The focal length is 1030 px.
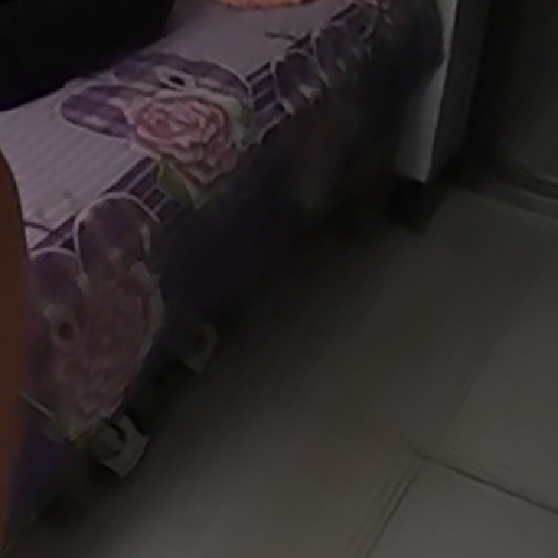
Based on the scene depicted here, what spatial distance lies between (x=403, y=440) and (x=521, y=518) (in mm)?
228

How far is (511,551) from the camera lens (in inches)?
62.99

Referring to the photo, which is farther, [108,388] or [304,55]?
[304,55]

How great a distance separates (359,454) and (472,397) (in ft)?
0.780

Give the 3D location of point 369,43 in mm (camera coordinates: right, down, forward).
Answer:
(154, -400, 1759)

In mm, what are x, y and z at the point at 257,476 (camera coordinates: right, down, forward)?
(-37, 338, 1753)

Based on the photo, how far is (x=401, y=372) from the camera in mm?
1786

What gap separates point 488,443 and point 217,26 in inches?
33.32

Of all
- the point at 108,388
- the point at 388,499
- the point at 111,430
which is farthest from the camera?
the point at 388,499

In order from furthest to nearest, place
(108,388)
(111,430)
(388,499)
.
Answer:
(388,499) → (111,430) → (108,388)

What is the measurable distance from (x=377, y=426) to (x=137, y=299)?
0.686 meters

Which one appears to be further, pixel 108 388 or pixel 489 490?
pixel 489 490

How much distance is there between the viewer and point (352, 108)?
1.585 m

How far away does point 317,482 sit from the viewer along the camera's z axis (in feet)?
5.700

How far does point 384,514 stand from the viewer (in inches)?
66.96

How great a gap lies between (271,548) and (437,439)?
34.1 centimetres

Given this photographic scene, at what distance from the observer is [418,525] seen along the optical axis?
166.2 cm

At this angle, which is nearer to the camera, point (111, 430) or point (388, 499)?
point (111, 430)

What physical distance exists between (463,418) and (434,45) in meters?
0.687

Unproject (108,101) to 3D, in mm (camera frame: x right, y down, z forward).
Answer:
(-236, -246, 1411)

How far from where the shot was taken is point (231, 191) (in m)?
1.338

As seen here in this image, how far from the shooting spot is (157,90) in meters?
1.409

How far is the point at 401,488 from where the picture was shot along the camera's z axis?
169.5 centimetres
